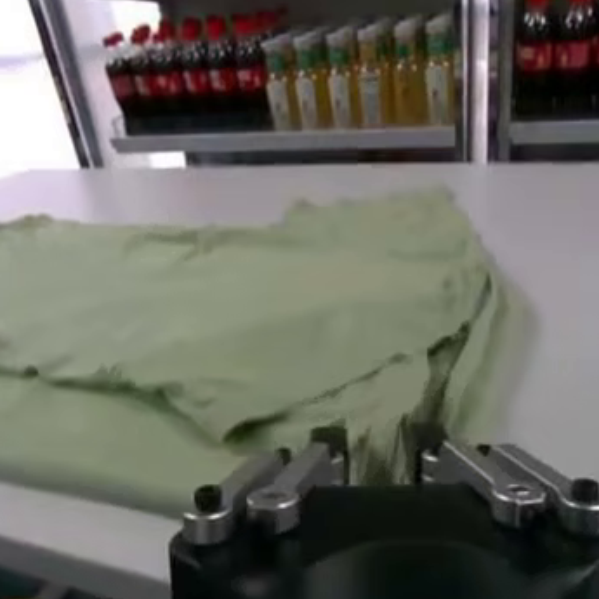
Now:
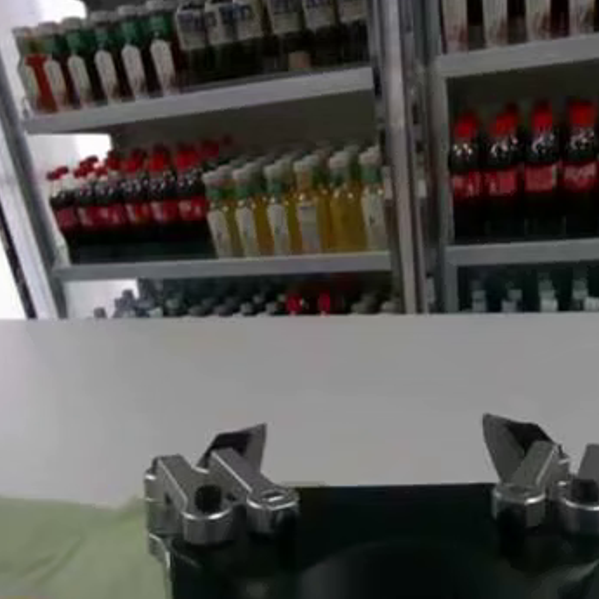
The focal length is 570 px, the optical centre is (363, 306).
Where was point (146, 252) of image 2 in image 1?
[203, 124]
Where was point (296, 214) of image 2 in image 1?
[357, 86]
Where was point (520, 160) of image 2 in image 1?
[594, 32]
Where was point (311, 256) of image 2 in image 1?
[371, 130]
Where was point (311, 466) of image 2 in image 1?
[430, 267]
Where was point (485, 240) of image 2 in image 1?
[551, 117]
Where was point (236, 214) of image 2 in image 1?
[296, 85]
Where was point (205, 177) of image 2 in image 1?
[265, 45]
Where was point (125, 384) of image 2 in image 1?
[230, 212]
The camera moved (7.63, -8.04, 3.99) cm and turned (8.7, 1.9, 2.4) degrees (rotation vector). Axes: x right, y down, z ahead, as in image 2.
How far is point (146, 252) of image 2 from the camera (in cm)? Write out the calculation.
Match in image 1: (203, 124)
Lens distortion: small
With the camera's turn undone = (203, 124) rotated by (-8.7, -1.9, -2.4) degrees = (183, 221)
Disparity in x = 183 - 146 = 37 px
Pixels from centre = 183 - 363 = -180 px
Depth = (focal length * move right - pixels from centre * move ahead) / disparity = (570 * 7.63 - (-180) * 3.99) / 37 = (4349.1 - (-718.2)) / 37 = 5067.3 / 37 = 137.0 cm
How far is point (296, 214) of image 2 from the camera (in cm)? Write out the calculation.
Match in image 1: (357, 86)
Lens distortion: small
With the camera's turn undone = (357, 86) rotated by (-8.7, -1.9, -2.4) degrees = (332, 181)
Disparity in x = 332 - 296 = 36 px
Pixels from centre = 332 - 363 = -31 px
Depth = (focal length * move right - pixels from centre * move ahead) / disparity = (570 * 7.63 - (-31) * 3.99) / 36 = (4349.1 - (-123.69)) / 36 = 4472.79 / 36 = 124.2 cm
